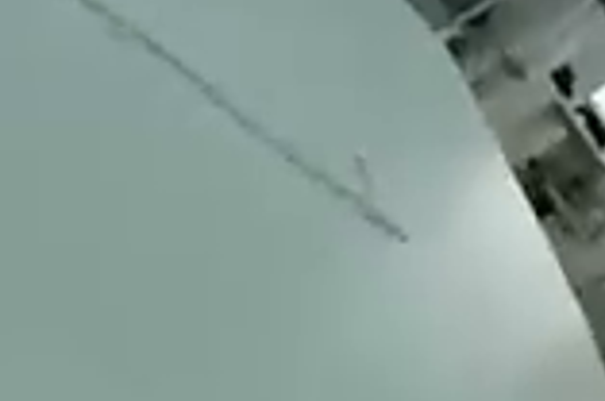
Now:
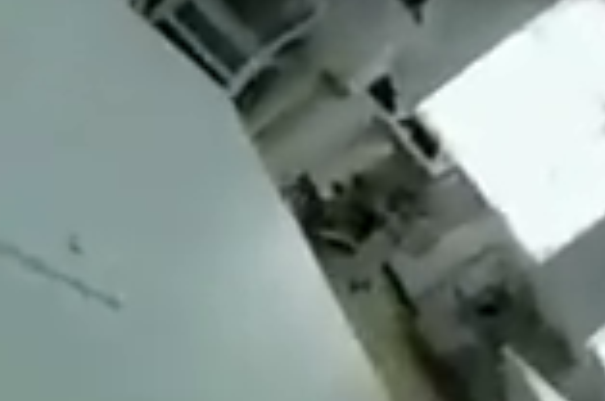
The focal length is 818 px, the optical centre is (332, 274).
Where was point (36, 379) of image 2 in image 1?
[330, 302]
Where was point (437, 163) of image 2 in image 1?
out of view
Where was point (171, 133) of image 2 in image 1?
[410, 75]
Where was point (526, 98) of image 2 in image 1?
out of view
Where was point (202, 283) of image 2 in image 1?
[456, 229]
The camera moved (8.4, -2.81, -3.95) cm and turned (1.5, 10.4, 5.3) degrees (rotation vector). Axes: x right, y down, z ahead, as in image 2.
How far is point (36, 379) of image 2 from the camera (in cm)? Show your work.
In image 1: (330, 302)
Lens distortion: too large to triangulate
Depth by eye: about 38.4 cm
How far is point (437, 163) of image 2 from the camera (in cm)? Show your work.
In image 1: out of view, so can't triangulate
Depth by eye: about 508.1 cm
